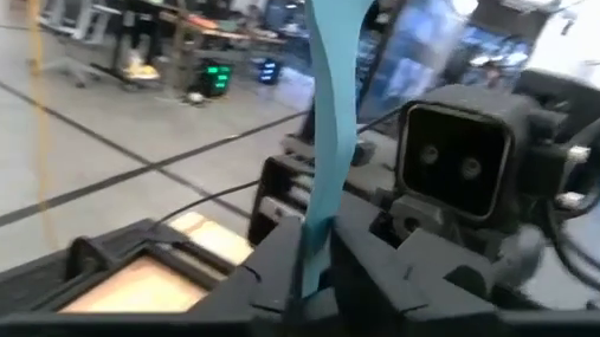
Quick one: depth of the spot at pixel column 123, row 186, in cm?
about 230.4 centimetres
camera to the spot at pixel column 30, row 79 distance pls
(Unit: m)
about 3.230 metres
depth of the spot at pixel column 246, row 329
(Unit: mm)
about 34 millimetres
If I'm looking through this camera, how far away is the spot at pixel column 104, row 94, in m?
about 3.568 metres
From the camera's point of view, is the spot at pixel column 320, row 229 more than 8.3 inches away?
nope
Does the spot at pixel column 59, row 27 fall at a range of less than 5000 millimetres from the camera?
yep
